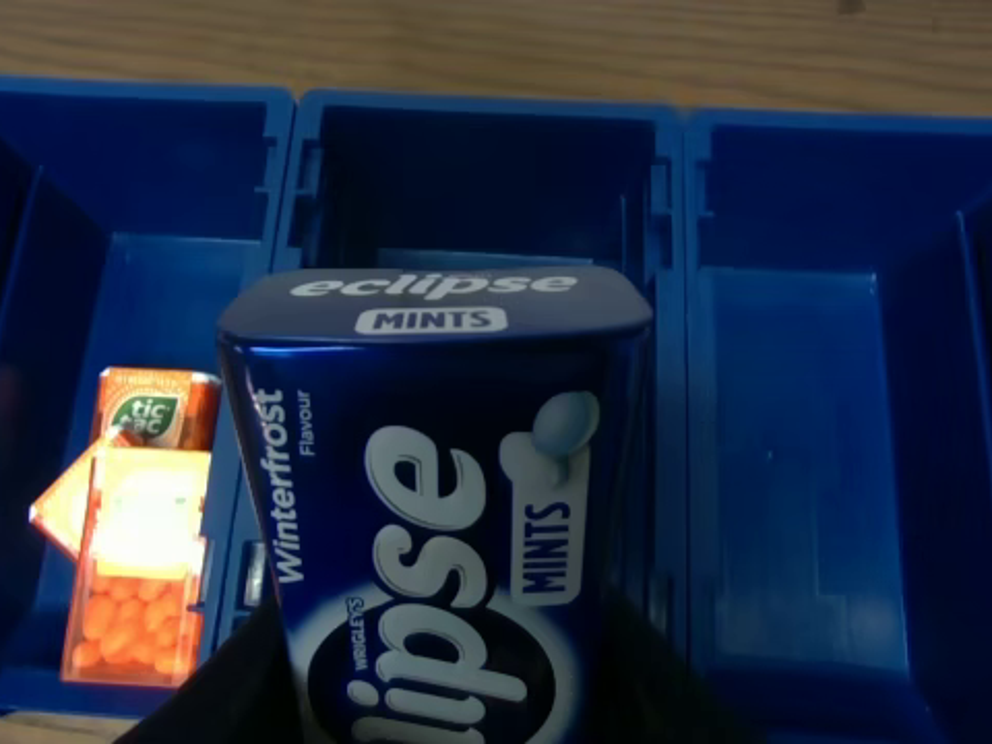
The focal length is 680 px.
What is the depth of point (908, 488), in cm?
21.7
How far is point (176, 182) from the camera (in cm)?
21.9
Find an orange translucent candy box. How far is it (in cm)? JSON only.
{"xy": [137, 559], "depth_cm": 18.5}
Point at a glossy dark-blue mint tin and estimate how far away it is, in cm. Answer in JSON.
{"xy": [426, 559], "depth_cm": 6.2}
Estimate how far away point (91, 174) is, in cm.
21.6
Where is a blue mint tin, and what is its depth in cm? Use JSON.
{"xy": [437, 515], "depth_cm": 6.1}
